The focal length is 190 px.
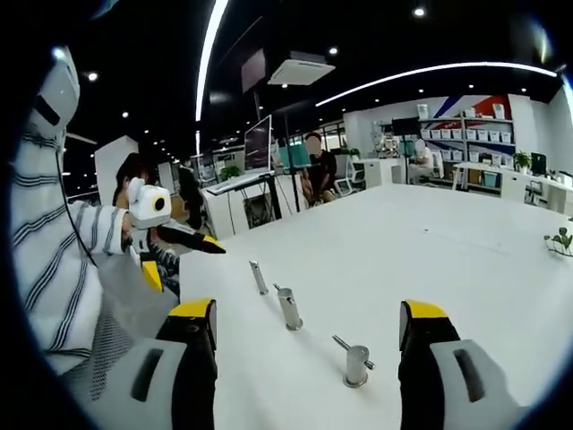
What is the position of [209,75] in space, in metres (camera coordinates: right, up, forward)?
(-1.345, 2.171, 2.025)

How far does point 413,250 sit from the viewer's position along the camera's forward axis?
0.363 metres

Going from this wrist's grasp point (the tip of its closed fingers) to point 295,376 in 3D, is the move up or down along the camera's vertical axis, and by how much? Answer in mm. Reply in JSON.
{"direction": "down", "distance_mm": 116}

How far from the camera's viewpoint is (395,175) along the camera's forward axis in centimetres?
348.8

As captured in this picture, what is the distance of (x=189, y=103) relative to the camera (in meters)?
2.865

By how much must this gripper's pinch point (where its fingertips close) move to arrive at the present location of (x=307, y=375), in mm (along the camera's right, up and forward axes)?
(6, -114, 35)

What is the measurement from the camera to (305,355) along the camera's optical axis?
19.0 centimetres

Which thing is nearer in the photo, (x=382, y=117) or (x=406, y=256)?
(x=406, y=256)

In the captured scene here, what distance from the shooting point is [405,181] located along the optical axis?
3.616 meters

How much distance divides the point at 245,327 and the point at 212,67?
3018 millimetres

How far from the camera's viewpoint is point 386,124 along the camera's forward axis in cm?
482.4

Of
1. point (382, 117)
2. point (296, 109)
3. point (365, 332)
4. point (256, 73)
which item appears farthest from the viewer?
point (382, 117)

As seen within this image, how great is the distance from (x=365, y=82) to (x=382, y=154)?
1.888 m

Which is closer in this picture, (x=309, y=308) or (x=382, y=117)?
(x=309, y=308)

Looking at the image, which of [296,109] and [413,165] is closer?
[296,109]

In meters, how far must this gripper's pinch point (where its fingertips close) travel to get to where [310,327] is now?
0.142

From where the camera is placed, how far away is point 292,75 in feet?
8.487

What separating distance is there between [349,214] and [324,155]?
5.939 ft

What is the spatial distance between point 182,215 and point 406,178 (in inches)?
214.25

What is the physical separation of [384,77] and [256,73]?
12.772 feet

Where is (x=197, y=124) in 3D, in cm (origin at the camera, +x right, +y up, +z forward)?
(-266.3, 247.6, 403.1)

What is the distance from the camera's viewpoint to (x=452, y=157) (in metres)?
3.514

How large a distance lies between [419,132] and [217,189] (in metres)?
3.889

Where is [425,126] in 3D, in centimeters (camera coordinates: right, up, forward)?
(352.0, 257.1, 395.8)

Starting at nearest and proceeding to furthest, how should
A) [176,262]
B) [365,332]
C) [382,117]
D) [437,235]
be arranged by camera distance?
[365,332], [437,235], [176,262], [382,117]

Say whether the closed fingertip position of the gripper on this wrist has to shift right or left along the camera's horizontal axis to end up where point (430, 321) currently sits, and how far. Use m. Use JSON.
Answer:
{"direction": "right", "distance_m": 0.091}

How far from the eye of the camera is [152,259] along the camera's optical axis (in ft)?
0.645
